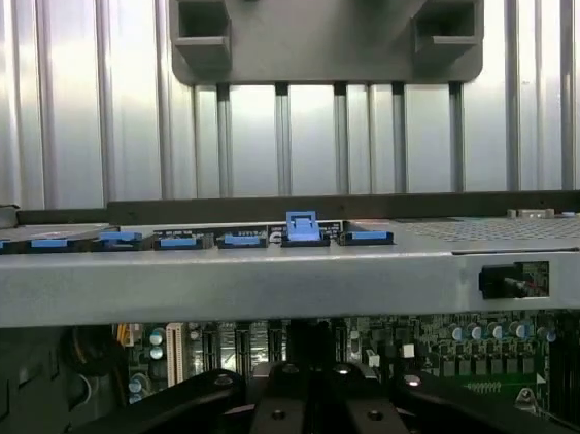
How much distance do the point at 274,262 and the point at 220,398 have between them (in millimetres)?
35

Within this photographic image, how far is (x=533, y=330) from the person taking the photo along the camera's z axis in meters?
0.264

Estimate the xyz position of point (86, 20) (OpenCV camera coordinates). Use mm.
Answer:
(-136, -131, 265)

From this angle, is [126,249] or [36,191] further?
[36,191]

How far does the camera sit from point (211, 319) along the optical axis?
108 mm

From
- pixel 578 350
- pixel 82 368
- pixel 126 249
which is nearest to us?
pixel 126 249

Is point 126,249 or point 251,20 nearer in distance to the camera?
point 126,249

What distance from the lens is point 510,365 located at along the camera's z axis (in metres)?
0.262

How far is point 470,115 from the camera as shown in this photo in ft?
0.913

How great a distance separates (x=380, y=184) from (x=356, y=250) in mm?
169

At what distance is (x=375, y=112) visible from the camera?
27.6cm

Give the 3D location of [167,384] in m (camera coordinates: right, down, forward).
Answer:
(-0.078, 0.106, 0.257)

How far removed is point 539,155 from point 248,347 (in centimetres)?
23.8

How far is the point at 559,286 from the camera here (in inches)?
4.35

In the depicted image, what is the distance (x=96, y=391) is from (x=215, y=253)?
0.550ft

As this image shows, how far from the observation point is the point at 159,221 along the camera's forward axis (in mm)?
259

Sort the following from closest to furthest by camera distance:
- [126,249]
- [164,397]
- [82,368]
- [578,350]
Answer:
[164,397] < [126,249] < [82,368] < [578,350]

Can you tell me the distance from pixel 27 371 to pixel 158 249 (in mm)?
100

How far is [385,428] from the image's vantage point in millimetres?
78

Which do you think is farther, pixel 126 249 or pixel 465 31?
pixel 465 31

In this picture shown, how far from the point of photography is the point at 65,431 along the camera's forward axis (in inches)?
7.88

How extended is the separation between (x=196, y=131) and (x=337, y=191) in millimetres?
104

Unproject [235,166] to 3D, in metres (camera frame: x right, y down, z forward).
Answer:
(-0.037, -0.035, 0.275)
